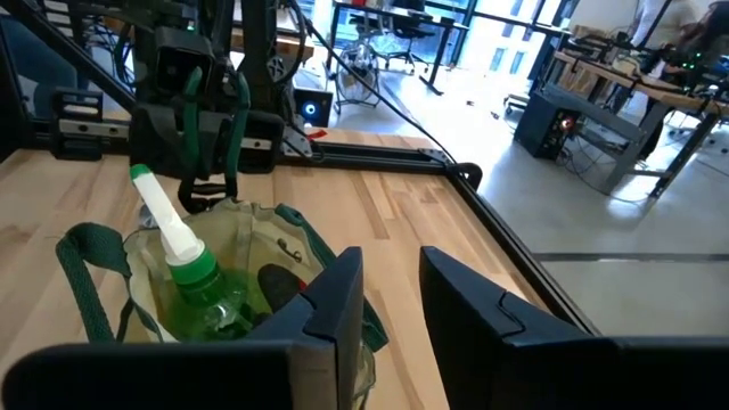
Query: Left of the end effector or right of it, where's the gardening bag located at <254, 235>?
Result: left
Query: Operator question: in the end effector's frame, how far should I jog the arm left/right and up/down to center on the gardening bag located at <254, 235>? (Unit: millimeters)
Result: left 96 / down 70
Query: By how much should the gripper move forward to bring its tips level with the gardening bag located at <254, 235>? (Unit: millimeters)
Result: 169
